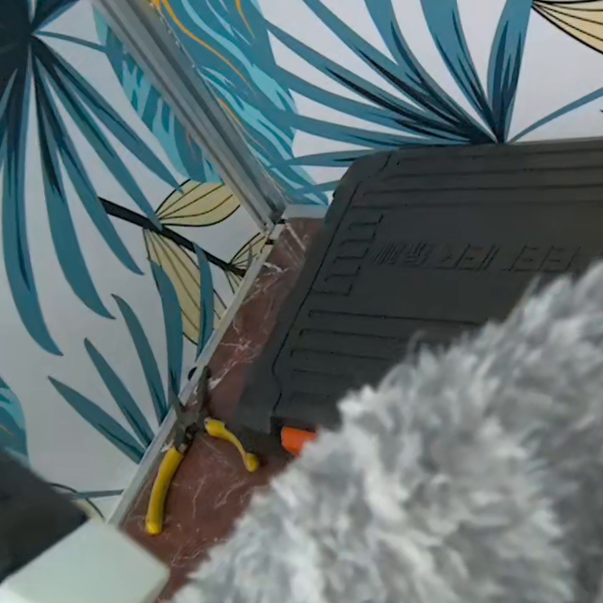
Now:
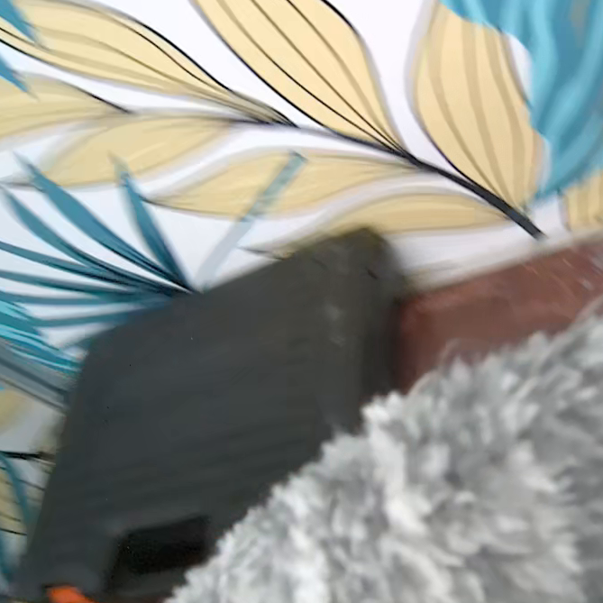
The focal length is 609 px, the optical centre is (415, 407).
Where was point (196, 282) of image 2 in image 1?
[512, 133]
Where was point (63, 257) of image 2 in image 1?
[380, 47]
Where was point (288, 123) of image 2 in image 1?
out of view
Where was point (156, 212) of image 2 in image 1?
[535, 24]
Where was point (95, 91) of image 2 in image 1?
out of view
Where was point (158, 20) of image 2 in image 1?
out of view
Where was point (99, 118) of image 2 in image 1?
out of view
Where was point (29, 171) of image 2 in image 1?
out of view
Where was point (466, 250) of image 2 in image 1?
out of view
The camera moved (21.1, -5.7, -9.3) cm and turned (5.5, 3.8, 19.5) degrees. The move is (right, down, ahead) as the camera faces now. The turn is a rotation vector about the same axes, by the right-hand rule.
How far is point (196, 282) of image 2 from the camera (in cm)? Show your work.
Match in image 1: (512, 133)
Lens distortion: small, but non-square pixels can throw off triangulation
Depth ≈ 63.3 cm
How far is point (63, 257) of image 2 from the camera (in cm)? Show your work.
Match in image 1: (380, 47)
Lens distortion: small, but non-square pixels can throw off triangulation
Depth ≈ 61.3 cm
